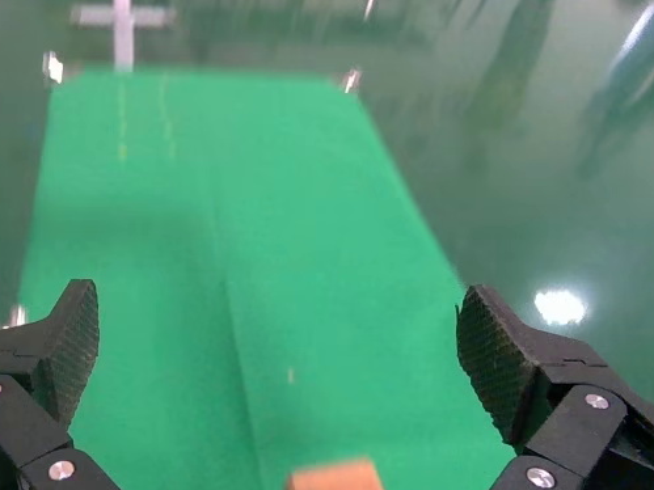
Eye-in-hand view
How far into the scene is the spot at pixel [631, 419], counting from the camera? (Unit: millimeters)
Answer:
108 millimeters
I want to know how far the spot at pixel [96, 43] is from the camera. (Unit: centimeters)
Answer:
218.6 centimeters
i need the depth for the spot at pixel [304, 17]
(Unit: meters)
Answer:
2.893 meters
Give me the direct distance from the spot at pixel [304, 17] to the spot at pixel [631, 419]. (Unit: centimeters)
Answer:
302.2 centimeters
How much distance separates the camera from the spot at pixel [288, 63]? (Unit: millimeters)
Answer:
2543 millimeters
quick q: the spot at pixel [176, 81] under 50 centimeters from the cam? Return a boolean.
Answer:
false
